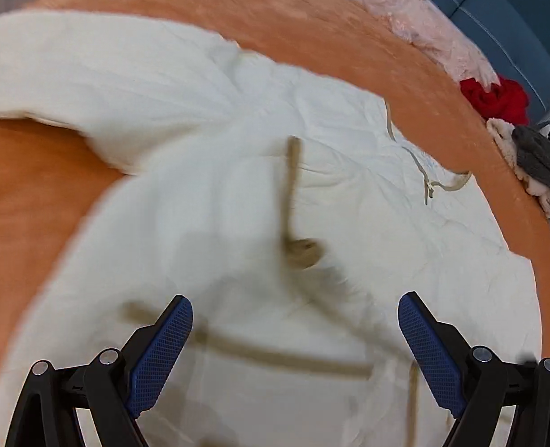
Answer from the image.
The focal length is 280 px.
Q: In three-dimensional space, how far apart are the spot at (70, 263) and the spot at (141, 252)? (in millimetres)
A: 41 mm
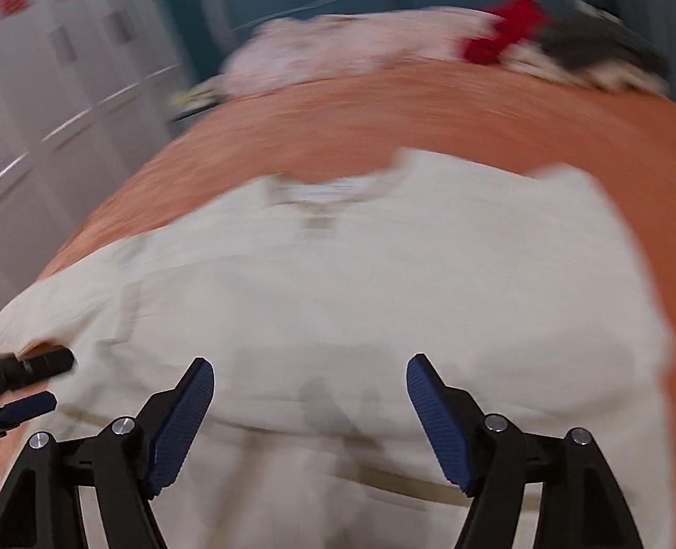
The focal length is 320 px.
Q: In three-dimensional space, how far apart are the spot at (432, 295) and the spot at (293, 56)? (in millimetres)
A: 1232 mm
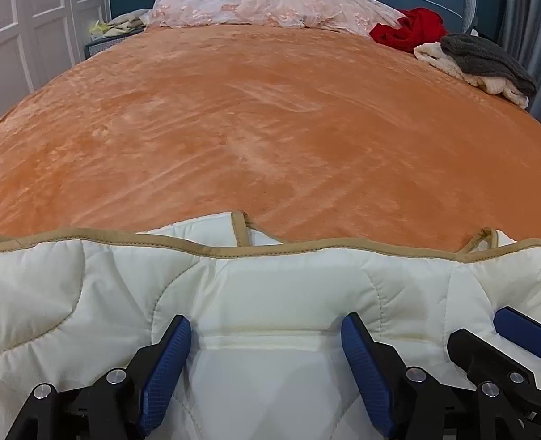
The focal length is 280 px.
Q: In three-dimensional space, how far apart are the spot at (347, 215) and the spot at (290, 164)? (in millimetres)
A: 63 mm
